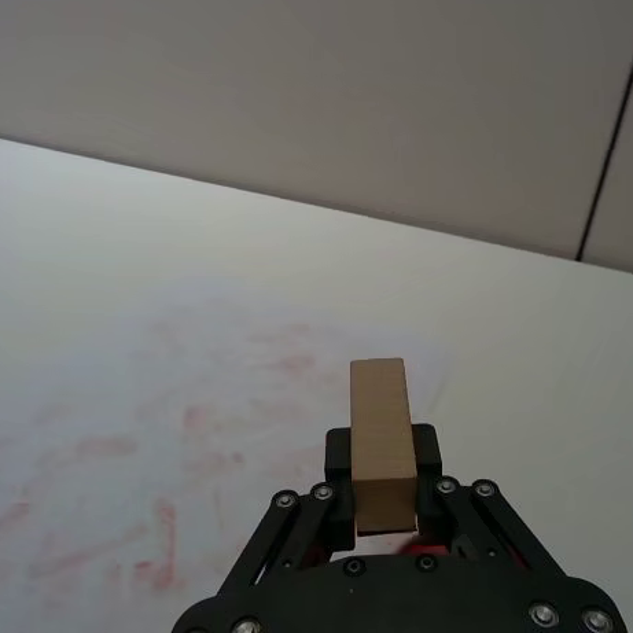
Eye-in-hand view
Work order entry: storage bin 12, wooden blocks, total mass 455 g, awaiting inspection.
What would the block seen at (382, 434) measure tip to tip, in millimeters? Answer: It's about 54 mm long.
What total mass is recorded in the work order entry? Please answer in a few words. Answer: 455 g
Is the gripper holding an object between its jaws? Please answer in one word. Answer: Yes
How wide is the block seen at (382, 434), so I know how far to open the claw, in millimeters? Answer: 19 mm wide.
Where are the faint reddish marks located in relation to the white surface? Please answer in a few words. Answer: On the white surface
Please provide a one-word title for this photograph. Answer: Grasp
